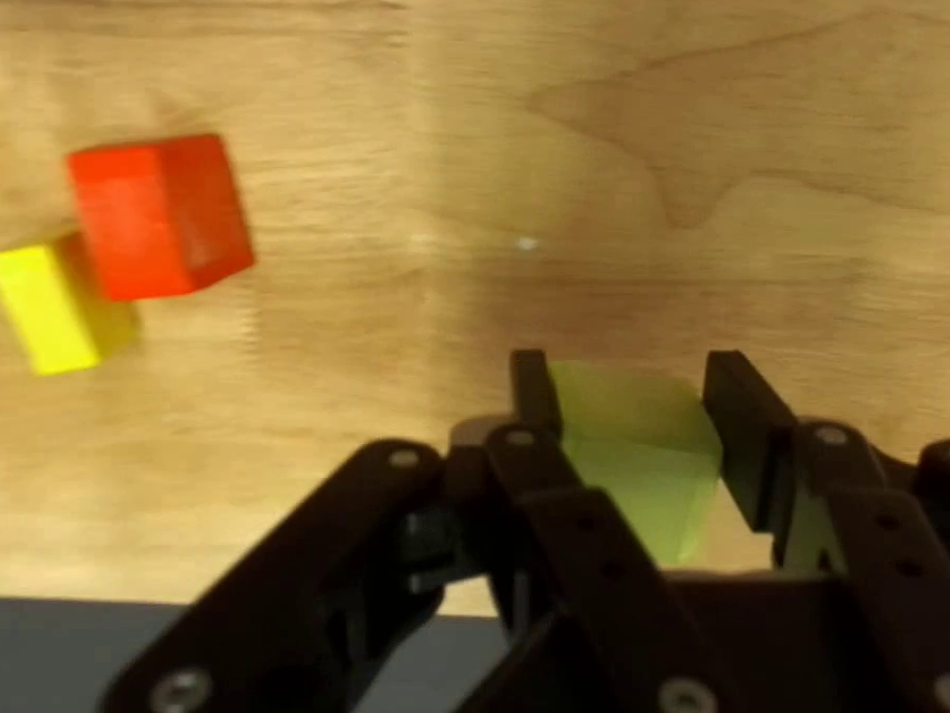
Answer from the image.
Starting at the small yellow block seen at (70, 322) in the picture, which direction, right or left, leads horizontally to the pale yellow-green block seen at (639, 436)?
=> right
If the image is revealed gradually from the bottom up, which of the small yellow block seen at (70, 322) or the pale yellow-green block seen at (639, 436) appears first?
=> the pale yellow-green block
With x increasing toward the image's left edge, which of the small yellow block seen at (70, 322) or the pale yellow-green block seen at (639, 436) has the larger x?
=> the small yellow block
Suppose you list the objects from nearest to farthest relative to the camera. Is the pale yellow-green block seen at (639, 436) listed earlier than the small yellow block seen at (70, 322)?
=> yes
